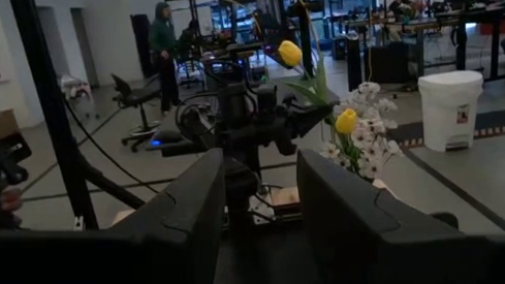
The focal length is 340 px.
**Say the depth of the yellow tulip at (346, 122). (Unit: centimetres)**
55.6 centimetres.

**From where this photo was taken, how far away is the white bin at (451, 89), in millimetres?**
2576 millimetres.

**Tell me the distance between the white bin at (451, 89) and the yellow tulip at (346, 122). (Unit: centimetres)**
253.1 centimetres.

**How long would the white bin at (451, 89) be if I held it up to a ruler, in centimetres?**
61.8 centimetres.

